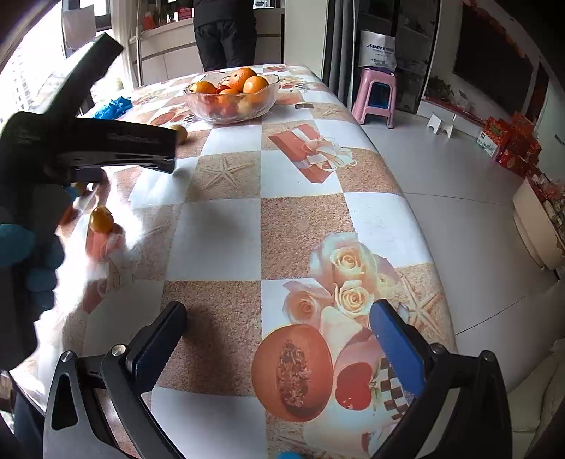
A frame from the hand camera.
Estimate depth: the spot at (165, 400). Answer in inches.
It's roughly 3.2 inches from the lens.
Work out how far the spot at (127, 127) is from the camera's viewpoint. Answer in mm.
Its depth is about 91 millimeters.
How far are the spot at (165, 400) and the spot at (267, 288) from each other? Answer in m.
About 0.089 meters.
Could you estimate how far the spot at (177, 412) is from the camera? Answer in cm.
7.8 centimeters or so.
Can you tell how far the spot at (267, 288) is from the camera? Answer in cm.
Looks like 12.1 centimeters.
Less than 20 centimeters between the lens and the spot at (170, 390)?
Yes.
